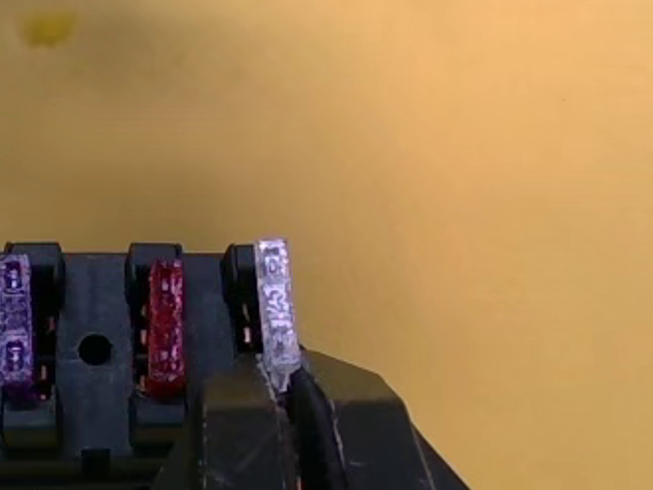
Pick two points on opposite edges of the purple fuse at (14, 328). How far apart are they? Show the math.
True size: about 2.1 cm
Edge pixels: (13, 255), (16, 401)
Apparent size = sqrt((16 - 13)^2 + (401 - 255)^2) = 146 px
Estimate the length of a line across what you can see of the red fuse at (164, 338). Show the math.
True size: about 2.0 cm
Edge pixels: (164, 261), (164, 398)
Apparent size = 398 - 261 = 137 px
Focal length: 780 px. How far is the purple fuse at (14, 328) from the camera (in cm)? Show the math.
Depth = focal length * true size / apparent size = 780 * 2.1 / 146 = 11.2 cm
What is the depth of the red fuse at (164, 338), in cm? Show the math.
Depth = focal length * true size / apparent size = 780 * 2.0 / 137 = 11.4 cm
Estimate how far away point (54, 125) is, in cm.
15.6
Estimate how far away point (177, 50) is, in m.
0.17
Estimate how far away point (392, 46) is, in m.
0.18
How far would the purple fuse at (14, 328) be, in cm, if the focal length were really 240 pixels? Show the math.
Depth = focal length * true size / apparent size = 240 * 2.1 / 146 = 3.5 cm
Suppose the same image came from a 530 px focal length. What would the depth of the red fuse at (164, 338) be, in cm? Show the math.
Depth = focal length * true size / apparent size = 530 * 2.0 / 137 = 7.7 cm
